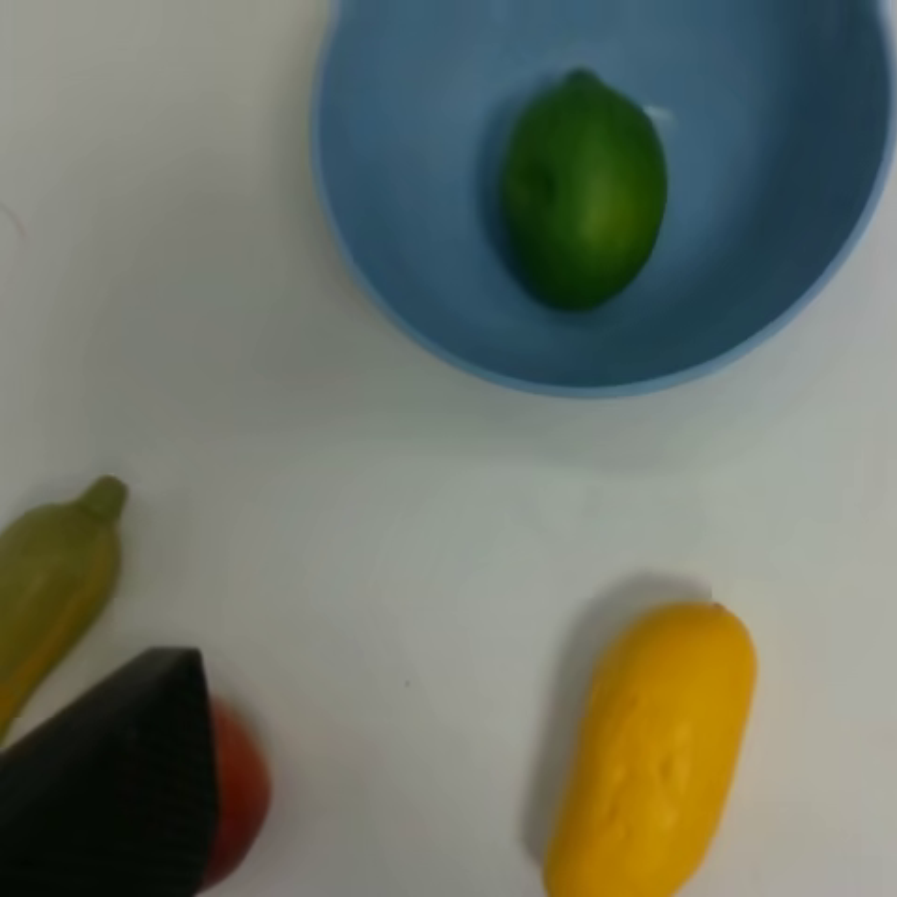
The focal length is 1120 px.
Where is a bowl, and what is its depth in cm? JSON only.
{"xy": [817, 243], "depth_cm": 35.9}
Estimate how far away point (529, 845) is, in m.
0.415
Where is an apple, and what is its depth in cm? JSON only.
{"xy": [238, 795], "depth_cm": 39.6}
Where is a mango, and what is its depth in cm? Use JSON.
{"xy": [654, 748], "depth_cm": 37.1}
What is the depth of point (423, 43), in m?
0.413
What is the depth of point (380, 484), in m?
0.442
